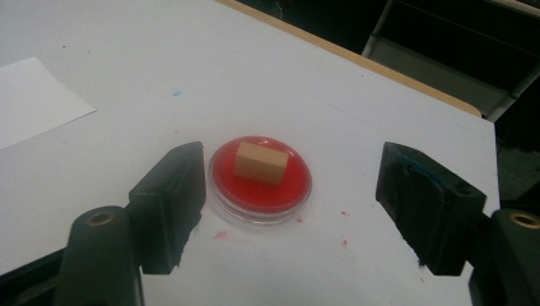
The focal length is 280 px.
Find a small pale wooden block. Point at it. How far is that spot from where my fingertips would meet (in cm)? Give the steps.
Where the fingertips would meet: pixel (291, 169), depth ≈ 11.2 cm
Small pale wooden block: pixel (259, 161), depth ≈ 18.7 cm
Forward = object depth − fingertip depth = 18.7 − 11.2 = 7.5 cm
Right of the fingertips ≈ -1.6 cm
Down from the fingertips ≈ -0.1 cm
Straight-line distance = √(forward² + right² + down²) = √(7.5² + (-1.6)² + (-0.1)²) = 7.7 cm
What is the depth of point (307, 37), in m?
0.527
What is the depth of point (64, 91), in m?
0.253
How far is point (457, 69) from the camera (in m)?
1.446
